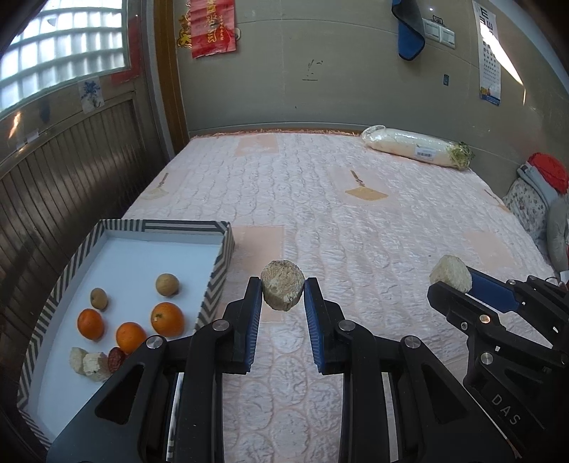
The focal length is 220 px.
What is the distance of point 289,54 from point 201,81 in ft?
1.038

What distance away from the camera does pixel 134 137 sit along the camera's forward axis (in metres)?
0.481

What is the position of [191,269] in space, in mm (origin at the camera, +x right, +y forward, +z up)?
(-100, 228, -41)

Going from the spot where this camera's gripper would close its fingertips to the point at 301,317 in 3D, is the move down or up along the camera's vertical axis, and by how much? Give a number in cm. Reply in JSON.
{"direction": "down", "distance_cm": 4.2}

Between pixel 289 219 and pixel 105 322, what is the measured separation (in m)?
0.266

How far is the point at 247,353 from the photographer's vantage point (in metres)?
0.069

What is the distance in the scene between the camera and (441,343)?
0.150 m

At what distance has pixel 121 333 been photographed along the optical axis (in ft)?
0.459

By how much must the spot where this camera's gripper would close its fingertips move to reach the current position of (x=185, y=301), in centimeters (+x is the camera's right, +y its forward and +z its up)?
(-9.6, 6.8, -3.4)

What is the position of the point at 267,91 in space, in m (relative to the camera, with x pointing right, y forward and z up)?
(-0.045, 0.636, 0.482)

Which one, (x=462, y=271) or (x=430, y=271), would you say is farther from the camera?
(x=430, y=271)

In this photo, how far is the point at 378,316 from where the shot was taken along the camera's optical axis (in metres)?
0.183

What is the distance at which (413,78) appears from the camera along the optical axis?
0.547 m

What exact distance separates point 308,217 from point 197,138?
0.498 meters

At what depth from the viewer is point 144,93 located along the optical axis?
1.553 ft

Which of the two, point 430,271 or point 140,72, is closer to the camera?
point 430,271

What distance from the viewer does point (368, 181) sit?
371 millimetres

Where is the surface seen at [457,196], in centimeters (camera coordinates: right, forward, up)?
(36.3, 34.0, 7.5)

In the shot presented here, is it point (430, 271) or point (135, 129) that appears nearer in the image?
point (430, 271)

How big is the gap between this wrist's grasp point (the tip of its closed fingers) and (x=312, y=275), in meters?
0.099

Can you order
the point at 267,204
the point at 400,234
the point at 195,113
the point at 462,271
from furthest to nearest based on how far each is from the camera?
the point at 195,113
the point at 267,204
the point at 400,234
the point at 462,271

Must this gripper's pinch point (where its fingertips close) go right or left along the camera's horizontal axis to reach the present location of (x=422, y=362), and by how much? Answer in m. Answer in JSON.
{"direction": "right", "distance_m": 0.049}

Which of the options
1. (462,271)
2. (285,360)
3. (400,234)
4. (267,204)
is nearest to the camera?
(462,271)

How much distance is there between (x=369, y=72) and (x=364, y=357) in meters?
0.827

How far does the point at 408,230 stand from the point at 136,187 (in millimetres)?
660

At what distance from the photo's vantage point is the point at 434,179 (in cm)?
38.8

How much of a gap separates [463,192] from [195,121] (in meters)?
0.870
